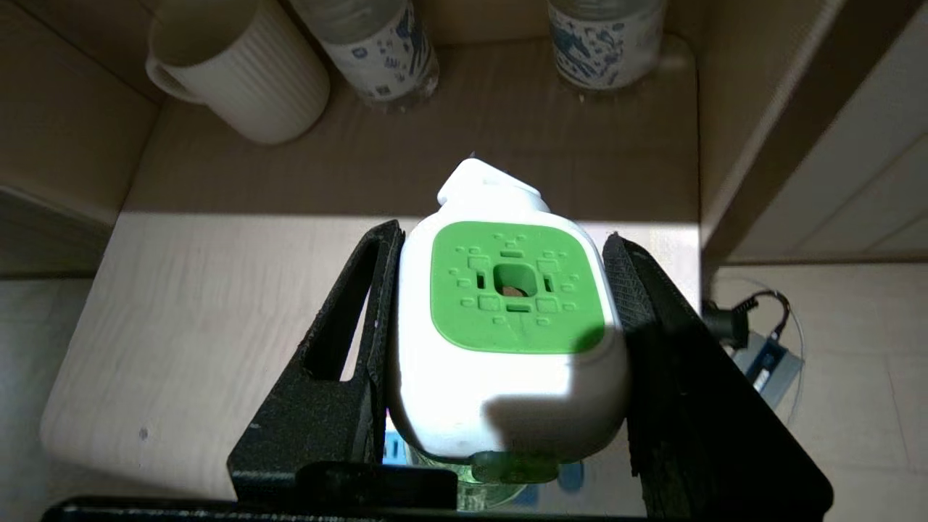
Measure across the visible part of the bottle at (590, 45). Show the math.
True span ≈ 6.3 cm
Edges: (553, 45), (659, 45)
Span in pixels = 659 - 553 = 106 px
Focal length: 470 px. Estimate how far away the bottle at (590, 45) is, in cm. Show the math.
Depth = focal length * true span / span in pixels = 470 * 6.3 / 106 = 27.9 cm
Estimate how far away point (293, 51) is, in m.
0.342
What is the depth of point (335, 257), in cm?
34.0
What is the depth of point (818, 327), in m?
0.894
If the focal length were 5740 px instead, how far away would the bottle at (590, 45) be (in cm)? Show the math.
Depth = focal length * true span / span in pixels = 5740 * 6.3 / 106 = 341.2 cm
